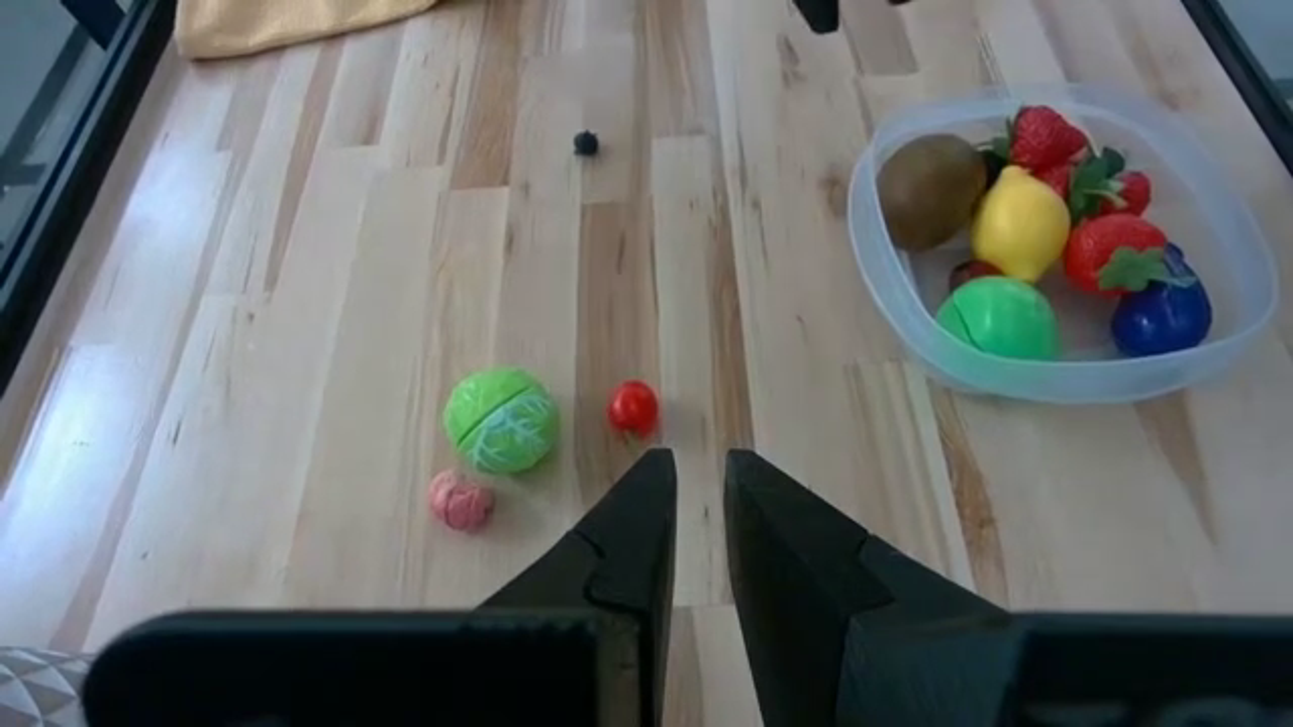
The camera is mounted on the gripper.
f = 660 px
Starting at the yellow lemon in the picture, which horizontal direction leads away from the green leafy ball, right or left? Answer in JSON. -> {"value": "right"}
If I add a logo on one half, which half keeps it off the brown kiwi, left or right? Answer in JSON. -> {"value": "left"}
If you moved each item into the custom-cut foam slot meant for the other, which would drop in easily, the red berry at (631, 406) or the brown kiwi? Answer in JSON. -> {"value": "the red berry"}
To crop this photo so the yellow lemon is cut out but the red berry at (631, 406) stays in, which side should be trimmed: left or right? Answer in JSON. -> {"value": "right"}
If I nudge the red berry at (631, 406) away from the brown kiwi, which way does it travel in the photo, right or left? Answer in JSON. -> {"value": "left"}
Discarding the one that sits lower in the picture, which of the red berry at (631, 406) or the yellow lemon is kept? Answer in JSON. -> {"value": "the yellow lemon"}
